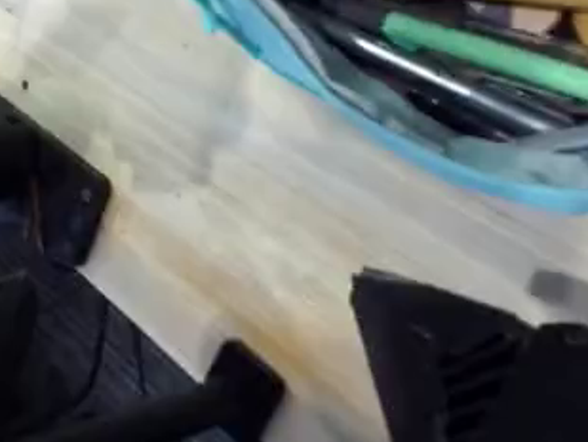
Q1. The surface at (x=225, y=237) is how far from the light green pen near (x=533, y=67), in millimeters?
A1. 192

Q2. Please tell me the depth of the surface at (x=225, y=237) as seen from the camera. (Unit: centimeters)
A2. 40.0

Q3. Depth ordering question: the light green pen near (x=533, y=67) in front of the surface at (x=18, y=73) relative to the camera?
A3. Yes

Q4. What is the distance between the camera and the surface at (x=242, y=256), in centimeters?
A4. 39.4

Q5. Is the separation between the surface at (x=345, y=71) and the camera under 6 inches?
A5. No

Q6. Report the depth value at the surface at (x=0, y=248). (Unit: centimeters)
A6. 209.1

